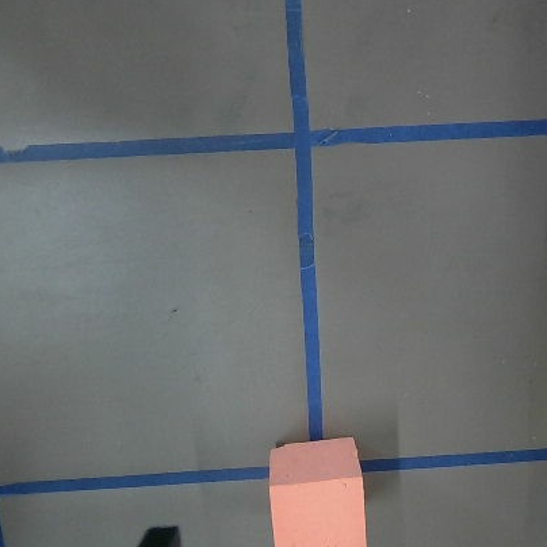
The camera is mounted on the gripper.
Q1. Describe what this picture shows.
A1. A grey surface marked with a grid of blue tape is seen from above, with a salmon-coloured block at the bottom edge and a small dark shape near it.

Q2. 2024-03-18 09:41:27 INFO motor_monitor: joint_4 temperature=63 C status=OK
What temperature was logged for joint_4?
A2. The logged temperature for joint_4 was 63 C.

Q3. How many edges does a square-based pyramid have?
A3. Eight edges

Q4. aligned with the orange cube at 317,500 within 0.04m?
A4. No

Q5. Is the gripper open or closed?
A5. It can't be told from this photo, as the gripper isn't clearly in view.

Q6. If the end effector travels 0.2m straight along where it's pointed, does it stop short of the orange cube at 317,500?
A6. Yes

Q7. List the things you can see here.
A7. Blue tape lines, a grey surface, a pinkish-orange block and a small dark shape at the bottom edge.

